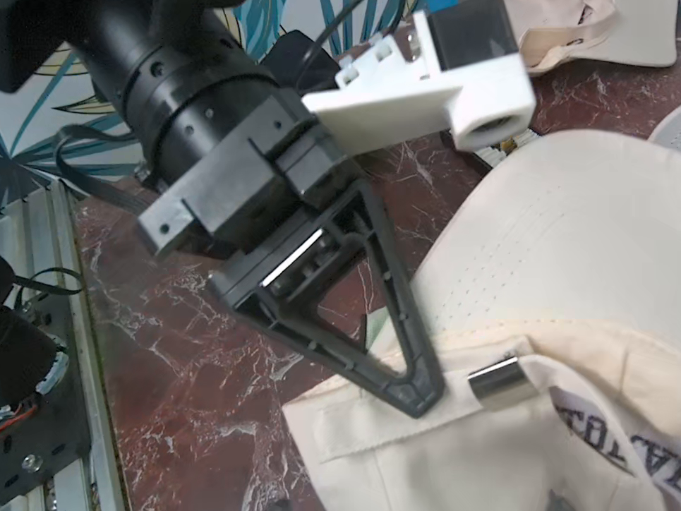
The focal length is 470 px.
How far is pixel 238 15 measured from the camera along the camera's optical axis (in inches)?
26.86

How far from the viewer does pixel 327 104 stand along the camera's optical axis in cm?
17.3

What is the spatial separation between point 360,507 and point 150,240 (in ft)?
0.363

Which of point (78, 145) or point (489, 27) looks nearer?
point (489, 27)

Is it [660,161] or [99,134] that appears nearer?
[660,161]

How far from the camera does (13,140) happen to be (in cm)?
66.5

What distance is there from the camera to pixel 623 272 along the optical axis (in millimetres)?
163

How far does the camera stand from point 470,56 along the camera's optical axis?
0.555 ft

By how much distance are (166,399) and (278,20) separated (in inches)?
20.34

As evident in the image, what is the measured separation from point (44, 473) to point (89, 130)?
43.1cm

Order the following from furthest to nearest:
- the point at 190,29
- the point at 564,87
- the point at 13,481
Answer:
the point at 564,87 > the point at 13,481 > the point at 190,29

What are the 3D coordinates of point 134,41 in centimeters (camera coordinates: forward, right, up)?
(19.0, -7.4, 7.4)

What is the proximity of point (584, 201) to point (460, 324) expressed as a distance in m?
0.068

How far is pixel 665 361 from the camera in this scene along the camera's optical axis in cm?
14.0

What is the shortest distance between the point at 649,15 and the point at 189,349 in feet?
1.875

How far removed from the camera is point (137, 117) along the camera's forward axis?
19.3cm

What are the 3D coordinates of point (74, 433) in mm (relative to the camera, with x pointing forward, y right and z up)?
(418, -205, -131)

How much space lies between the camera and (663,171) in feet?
0.563

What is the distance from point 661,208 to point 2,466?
0.492 m

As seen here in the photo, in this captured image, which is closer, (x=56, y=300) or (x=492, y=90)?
(x=492, y=90)

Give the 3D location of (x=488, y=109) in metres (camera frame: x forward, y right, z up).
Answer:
(0.165, 0.055, 0.049)

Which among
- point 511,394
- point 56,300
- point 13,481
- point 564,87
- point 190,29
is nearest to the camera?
point 511,394

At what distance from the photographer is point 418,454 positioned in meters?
0.170
